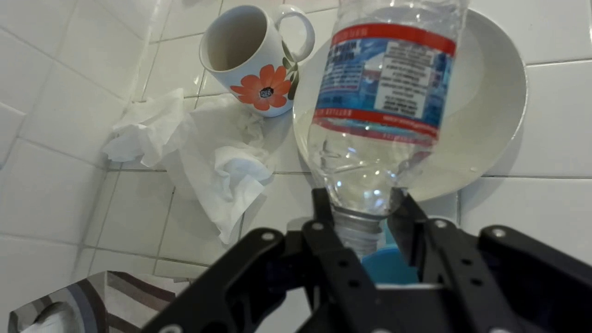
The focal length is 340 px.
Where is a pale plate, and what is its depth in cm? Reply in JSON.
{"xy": [486, 104], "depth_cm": 30.2}
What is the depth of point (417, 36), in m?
0.13
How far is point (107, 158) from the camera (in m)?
0.50
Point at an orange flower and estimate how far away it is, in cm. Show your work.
Pixel: (264, 89)
Endpoints: (243, 102), (286, 79)
Size in pixels = √((286 − 243)² + (102 − 79)²) = 49 px
Real size ≈ 5.3 cm
Distance from the camera = focal length × real size / size in pixels = 340 × 5.3 / 49 = 36.8 cm
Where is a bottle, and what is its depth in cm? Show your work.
Pixel: (377, 119)
Endpoints: (316, 105), (437, 133)
Size in pixels = √((437 − 316)² + (133 − 105)²) = 124 px
Real size ≈ 5.3 cm
Distance from the camera = focal length × real size / size in pixels = 340 × 5.3 / 124 = 14.5 cm
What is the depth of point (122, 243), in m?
0.44
